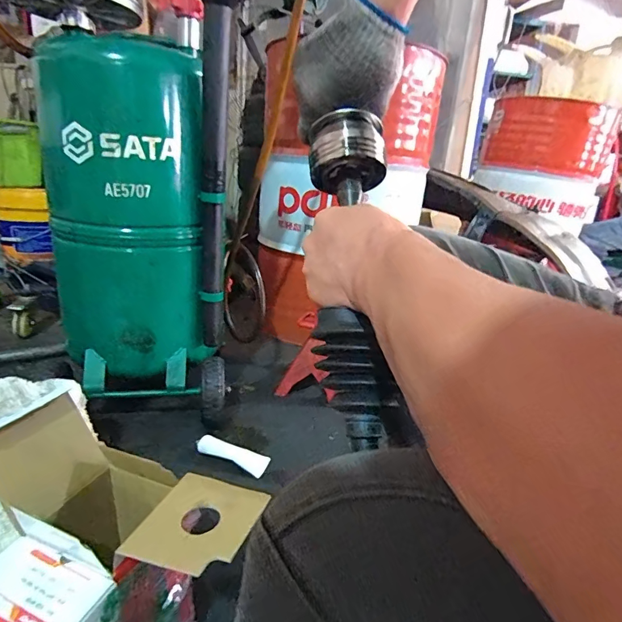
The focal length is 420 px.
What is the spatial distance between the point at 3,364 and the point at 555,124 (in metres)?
2.350

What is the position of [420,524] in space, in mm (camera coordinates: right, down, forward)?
(36, 71, 138)

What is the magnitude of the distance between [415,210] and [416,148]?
205 mm

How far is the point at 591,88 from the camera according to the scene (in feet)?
6.217

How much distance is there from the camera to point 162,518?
1.282 feet

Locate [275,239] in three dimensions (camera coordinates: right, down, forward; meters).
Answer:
(-0.116, -0.235, 1.370)

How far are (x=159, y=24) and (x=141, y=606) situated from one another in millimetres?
2615

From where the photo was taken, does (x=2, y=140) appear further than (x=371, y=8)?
Yes

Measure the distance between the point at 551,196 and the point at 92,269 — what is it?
1.979 m

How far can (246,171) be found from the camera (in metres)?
1.969

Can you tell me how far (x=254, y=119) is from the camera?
6.086 feet

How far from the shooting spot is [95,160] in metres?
0.762

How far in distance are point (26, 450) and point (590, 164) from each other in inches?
94.15

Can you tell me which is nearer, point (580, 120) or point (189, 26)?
point (189, 26)

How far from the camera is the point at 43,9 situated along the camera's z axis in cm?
84.3

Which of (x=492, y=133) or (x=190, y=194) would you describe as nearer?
(x=190, y=194)

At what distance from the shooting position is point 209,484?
1.419 ft

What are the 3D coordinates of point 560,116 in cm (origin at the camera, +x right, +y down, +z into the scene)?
(114.9, -89.8, 192.5)

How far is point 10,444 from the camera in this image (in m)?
0.419

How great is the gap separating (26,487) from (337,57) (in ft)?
1.664

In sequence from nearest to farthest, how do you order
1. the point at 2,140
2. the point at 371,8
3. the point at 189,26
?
the point at 371,8, the point at 189,26, the point at 2,140

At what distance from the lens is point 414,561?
0.428ft

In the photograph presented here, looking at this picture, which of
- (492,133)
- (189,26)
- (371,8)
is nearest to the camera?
(371,8)
